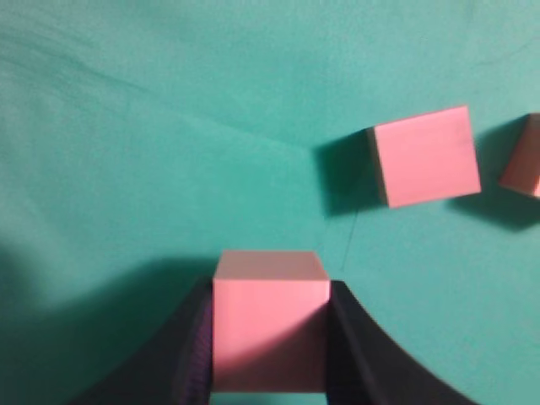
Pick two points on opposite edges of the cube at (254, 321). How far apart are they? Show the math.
True size ≈ 2.8 cm
Edge pixels: (214, 321), (325, 322)
Size in pixels = √((325 − 214)² + (322 − 321)²) = 111 px
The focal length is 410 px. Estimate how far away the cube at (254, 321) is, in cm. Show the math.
Distance from the camera = focal length × true size ÷ size in pixels = 410 × 2.8 ÷ 111 = 10.3 cm
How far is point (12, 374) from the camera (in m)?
0.21
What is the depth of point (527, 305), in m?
0.17
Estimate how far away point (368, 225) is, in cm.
17.7
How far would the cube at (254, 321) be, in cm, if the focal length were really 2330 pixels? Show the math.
Distance from the camera = focal length × true size ÷ size in pixels = 2330 × 2.8 ÷ 111 = 58.8 cm
